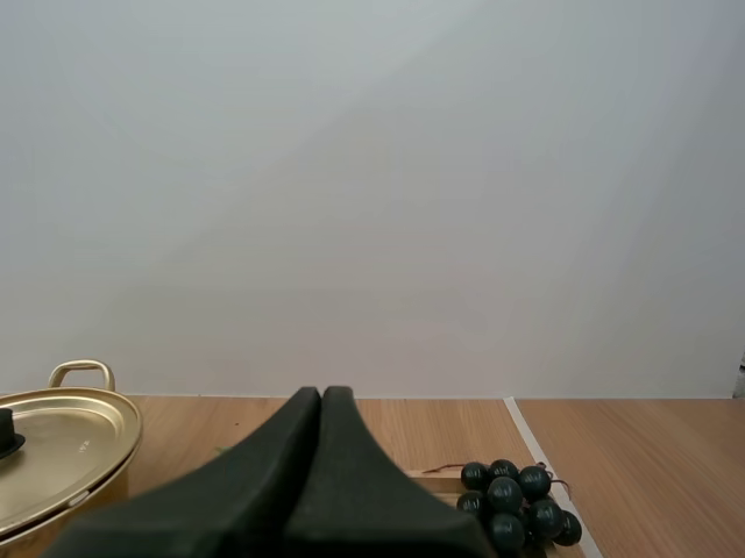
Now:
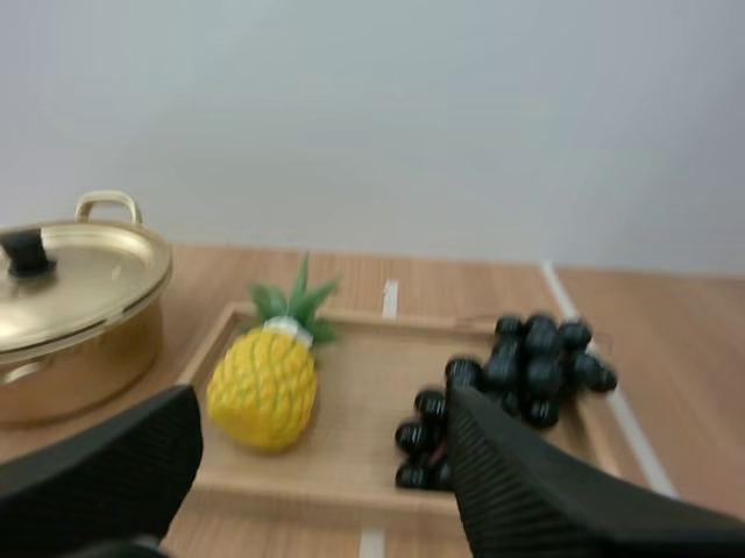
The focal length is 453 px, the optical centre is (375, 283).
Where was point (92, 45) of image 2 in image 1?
[81, 223]
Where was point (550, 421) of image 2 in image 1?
out of view
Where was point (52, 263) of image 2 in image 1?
[20, 442]
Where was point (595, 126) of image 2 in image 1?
[533, 271]
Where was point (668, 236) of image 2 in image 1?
[616, 363]
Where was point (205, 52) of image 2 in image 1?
[183, 225]
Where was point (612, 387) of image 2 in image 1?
[578, 536]
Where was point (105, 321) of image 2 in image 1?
[67, 507]
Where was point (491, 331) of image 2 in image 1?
[458, 478]
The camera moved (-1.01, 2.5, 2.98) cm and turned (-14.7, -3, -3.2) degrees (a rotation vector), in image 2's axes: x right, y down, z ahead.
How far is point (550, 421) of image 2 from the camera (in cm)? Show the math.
Same point in image 1: out of view, so can't triangulate
Depth ≈ 25.1 cm
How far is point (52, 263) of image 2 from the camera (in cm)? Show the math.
Same point in image 1: (20, 442)
Lens distortion: small
With the camera's turn undone = (20, 442) rotated by (14.7, 3, 3.2) degrees = (68, 299)
Shift in y = 299 - 263 = 36 px
Pixels from centre = 299 - 283 = 16 px
Depth = (focal length · move down - pixels from centre · move ahead) / shift = (453 · 2.5 - 16 · 2.98) / 36 = (1132.5 - 47.68) / 36 = 1084.82 / 36 = 30.1 cm
